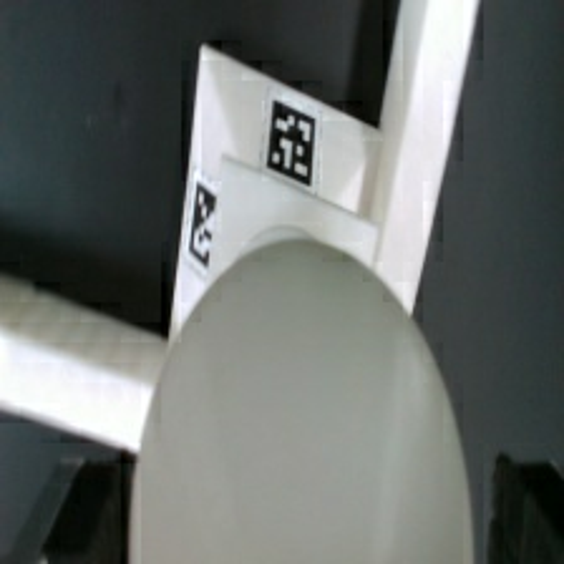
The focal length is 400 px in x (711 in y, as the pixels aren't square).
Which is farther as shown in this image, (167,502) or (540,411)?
(540,411)

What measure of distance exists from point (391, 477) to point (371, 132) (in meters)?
0.133

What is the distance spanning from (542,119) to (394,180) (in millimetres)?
92

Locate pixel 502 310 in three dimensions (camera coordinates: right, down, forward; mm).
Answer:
(118, 10, 218)

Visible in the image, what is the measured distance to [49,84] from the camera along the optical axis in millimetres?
175

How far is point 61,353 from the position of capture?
0.550 ft

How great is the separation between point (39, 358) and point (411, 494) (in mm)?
158

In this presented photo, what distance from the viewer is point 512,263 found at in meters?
0.213

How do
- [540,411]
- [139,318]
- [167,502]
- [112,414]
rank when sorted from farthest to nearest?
[540,411], [139,318], [112,414], [167,502]

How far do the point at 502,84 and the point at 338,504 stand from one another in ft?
0.585

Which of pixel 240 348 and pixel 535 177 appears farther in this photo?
pixel 535 177

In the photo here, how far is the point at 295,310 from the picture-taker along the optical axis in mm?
71

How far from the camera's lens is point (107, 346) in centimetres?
18.2

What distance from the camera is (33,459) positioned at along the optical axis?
8.14 inches

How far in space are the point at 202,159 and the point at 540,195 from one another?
17.2cm

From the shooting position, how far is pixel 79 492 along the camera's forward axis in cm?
7.3

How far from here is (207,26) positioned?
17.8 cm

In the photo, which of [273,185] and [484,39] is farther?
[484,39]

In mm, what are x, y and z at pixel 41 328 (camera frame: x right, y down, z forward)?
(-106, 12, 174)

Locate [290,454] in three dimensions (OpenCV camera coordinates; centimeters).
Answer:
(0.1, 1.7, 6.7)

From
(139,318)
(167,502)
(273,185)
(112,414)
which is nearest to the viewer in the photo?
(167,502)

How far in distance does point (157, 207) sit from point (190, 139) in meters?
0.024

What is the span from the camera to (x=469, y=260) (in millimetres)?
211
